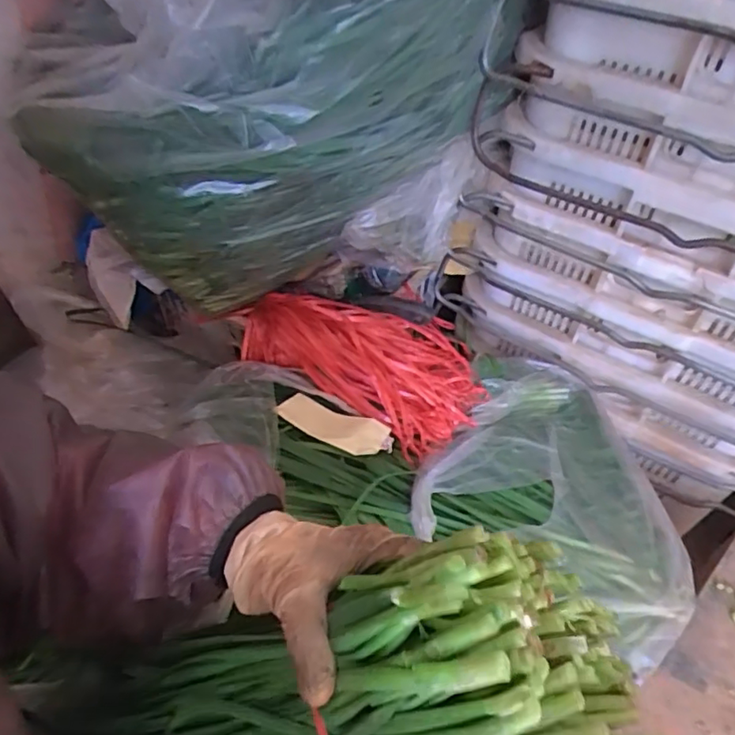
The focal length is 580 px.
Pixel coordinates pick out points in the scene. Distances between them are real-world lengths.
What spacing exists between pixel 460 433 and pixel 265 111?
0.388m

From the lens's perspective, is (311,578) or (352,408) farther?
(352,408)

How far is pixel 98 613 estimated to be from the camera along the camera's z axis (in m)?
0.339

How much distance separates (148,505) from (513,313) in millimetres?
584

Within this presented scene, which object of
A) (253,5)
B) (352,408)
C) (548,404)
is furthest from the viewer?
(548,404)

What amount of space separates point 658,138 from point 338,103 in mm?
314

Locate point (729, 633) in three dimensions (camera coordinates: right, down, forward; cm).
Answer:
(35.6, 26.1, 57.0)

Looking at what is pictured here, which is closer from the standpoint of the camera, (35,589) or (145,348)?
(35,589)

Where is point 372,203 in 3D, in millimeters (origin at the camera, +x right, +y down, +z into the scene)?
(6, -185, 655)

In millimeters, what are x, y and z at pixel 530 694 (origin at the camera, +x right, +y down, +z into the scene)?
(56, 113, 201)

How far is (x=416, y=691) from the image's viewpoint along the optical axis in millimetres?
222

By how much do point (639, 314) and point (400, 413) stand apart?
30.4cm

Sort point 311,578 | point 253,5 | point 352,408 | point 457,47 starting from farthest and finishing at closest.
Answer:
point 352,408 → point 457,47 → point 253,5 → point 311,578

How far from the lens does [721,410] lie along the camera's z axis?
0.697 meters

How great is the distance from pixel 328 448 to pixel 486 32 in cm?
43.6

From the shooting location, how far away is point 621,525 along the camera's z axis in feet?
2.047

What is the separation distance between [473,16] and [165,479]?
1.582ft

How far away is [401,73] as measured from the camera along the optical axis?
512mm

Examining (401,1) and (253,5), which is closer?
(253,5)

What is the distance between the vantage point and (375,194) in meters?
0.646

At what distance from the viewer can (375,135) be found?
22.00 inches

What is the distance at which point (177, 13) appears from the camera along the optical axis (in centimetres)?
45.3

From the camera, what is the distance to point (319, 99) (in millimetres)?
475
